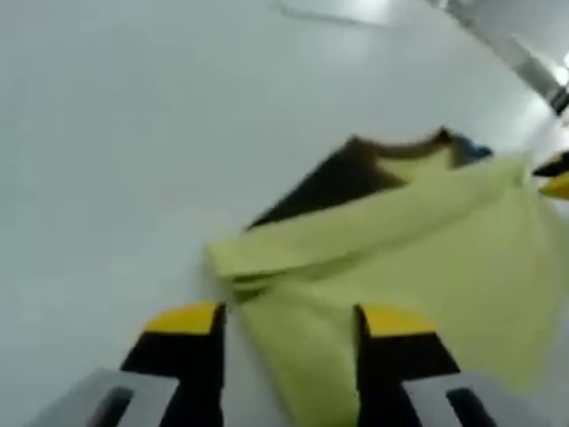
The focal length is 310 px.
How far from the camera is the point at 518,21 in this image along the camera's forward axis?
2.691 metres

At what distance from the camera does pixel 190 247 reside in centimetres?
15.1

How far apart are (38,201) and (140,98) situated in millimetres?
106

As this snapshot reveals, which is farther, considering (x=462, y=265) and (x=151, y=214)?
(x=462, y=265)

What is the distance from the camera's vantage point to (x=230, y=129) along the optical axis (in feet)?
0.662

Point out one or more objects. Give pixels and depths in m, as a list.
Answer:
- white table (28, 127): 0.153 m

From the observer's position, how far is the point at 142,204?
0.155 m

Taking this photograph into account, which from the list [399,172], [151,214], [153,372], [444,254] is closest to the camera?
[153,372]

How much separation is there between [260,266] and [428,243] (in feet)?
0.383

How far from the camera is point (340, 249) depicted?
0.164 m

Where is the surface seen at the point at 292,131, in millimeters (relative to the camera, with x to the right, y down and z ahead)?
(6, -59, 218)

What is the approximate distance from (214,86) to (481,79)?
507mm

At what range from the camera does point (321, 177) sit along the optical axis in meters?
0.194

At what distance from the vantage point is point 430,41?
1.563 feet

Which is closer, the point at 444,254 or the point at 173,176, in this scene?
the point at 173,176

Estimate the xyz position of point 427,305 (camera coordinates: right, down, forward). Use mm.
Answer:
(86, 58, 167)

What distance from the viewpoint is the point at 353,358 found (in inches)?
5.39

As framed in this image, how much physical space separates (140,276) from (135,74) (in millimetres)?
165
